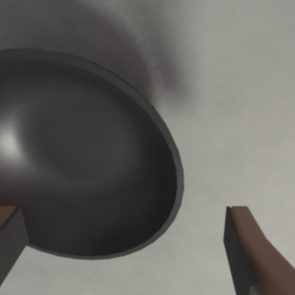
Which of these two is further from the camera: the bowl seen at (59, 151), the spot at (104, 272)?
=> spot at (104, 272)
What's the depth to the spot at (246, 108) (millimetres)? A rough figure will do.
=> 136
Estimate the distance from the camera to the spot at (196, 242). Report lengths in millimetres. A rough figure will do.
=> 188
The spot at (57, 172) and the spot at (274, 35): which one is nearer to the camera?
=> spot at (274, 35)
